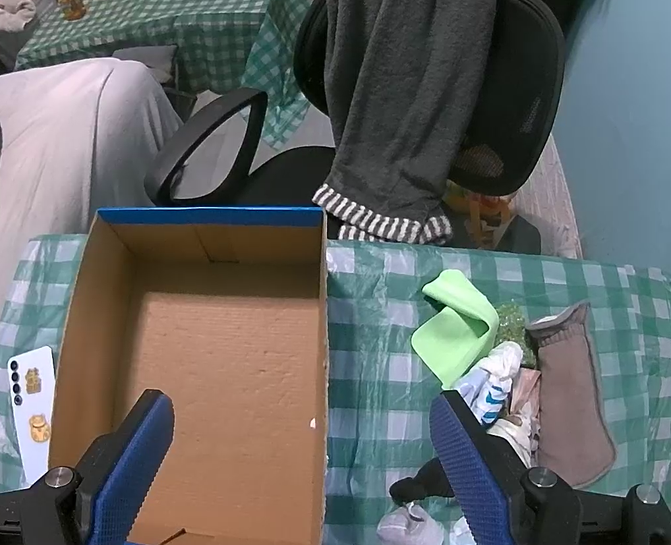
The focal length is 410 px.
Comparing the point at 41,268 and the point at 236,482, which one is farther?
the point at 41,268

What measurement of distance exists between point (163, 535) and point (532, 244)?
0.607 m

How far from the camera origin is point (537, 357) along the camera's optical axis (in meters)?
0.411

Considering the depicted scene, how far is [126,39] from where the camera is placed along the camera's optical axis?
48.18 inches

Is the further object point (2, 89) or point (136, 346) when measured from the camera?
point (2, 89)

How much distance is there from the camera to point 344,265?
45.4 cm

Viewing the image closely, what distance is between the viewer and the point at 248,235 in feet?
1.259

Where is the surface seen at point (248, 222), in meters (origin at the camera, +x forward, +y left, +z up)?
(0.362, 0.079, 0.046)

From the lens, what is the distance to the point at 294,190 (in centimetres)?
76.1

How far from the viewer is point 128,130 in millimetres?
970

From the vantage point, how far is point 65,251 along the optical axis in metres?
0.440

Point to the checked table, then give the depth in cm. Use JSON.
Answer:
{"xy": [368, 303], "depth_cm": 43.6}

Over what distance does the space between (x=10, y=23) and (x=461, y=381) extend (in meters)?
2.126

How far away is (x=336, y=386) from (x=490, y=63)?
1.697ft

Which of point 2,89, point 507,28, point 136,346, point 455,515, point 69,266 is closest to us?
point 455,515

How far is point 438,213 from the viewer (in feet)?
2.369

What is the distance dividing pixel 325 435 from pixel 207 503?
172 mm

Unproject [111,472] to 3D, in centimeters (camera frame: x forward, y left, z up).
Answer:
(7.5, 5.1, -4.7)
